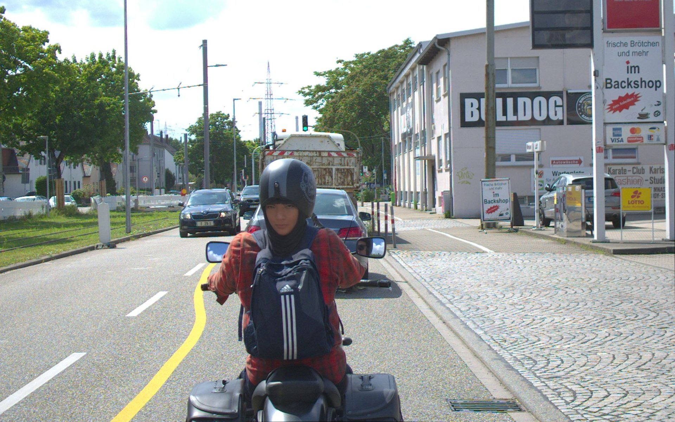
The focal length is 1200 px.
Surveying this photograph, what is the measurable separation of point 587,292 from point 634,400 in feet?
25.3

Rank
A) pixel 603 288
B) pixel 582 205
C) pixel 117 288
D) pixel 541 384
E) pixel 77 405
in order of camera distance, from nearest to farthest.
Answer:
1. pixel 77 405
2. pixel 541 384
3. pixel 603 288
4. pixel 117 288
5. pixel 582 205

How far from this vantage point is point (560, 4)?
25.4 meters

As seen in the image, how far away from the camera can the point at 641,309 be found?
13640 millimetres

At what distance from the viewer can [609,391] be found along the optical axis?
8.71 metres

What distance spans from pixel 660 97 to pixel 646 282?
935 centimetres

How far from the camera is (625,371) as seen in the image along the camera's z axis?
9609mm

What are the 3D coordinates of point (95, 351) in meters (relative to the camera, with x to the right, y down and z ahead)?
(-2.23, 1.33, 11.17)

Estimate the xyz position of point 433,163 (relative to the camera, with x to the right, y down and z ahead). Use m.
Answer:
(5.19, -2.28, 63.78)

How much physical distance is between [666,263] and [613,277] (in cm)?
323

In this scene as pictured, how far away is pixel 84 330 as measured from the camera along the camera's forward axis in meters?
12.9

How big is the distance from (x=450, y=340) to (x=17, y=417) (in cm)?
526

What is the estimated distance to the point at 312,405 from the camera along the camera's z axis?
175 inches

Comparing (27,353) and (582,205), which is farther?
(582,205)

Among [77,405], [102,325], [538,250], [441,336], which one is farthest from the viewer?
[538,250]

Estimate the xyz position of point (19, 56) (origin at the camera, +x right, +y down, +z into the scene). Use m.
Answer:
(-15.26, -7.20, 58.22)

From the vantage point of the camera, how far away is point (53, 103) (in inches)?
2416

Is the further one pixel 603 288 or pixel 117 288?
pixel 117 288

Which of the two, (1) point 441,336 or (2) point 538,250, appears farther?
(2) point 538,250

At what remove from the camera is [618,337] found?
11.6 metres

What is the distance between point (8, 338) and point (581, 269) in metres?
10.4

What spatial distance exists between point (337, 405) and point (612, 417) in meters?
3.69

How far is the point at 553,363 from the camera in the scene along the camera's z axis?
10223mm
